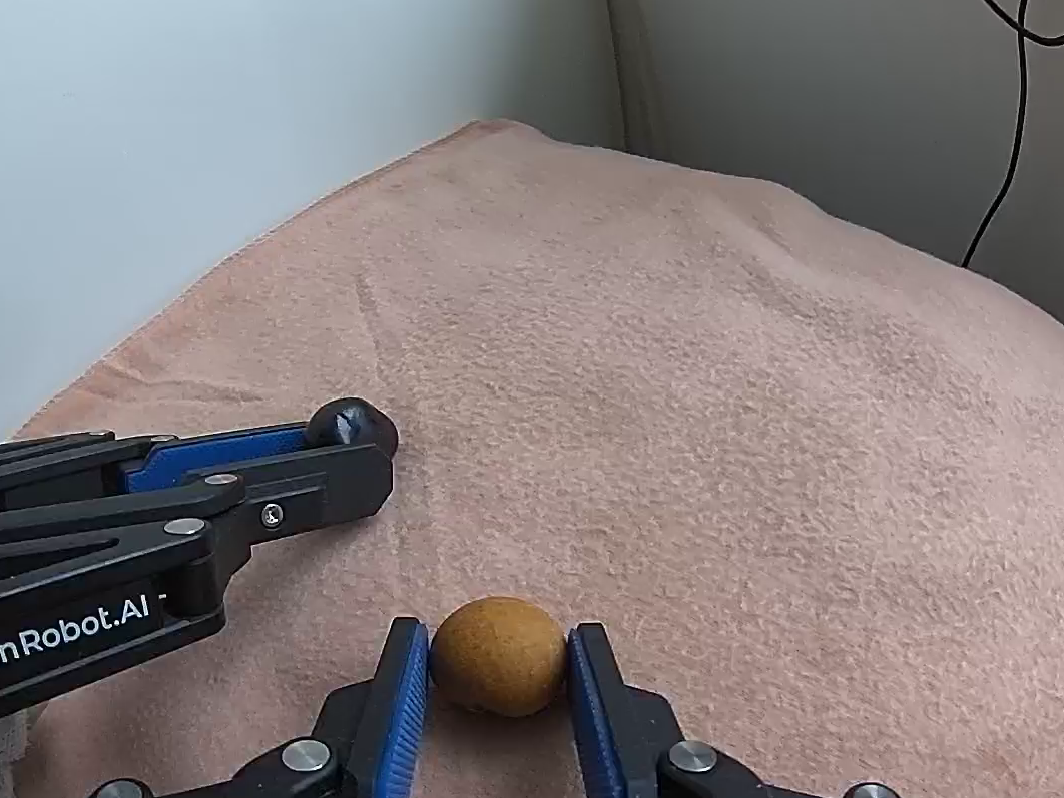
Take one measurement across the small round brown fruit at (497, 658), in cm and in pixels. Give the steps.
Real size ~ 2.3 cm
Endpoints: (486, 711), (511, 596)
Apparent size = sqrt((511 - 486)**2 + (711 - 596)**2) = 118 px
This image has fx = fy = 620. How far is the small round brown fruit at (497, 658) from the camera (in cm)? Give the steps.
Depth = focal length * real size / apparent size = 620 * 2.3 / 118 = 12.1 cm
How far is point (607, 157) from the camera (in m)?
0.25
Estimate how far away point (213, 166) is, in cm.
21.9
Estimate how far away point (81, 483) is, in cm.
13.6
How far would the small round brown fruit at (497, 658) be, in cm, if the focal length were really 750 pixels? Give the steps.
Depth = focal length * real size / apparent size = 750 * 2.3 / 118 = 14.6 cm
